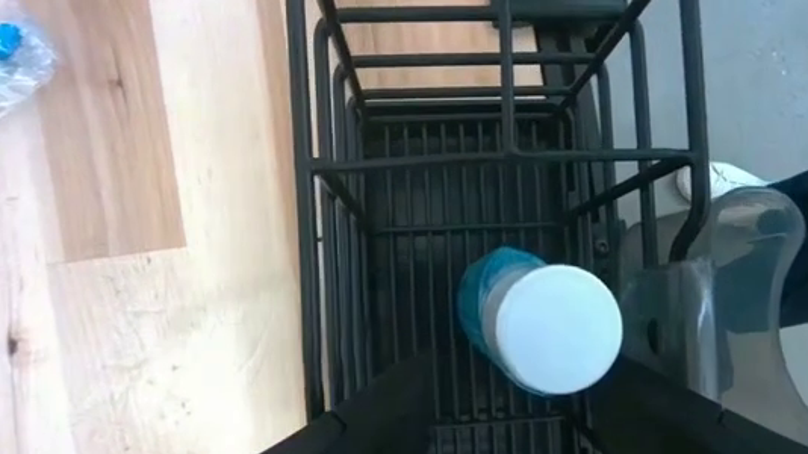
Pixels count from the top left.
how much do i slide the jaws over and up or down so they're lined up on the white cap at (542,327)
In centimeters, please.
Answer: 0.2 centimetres to the right, 2.0 centimetres up
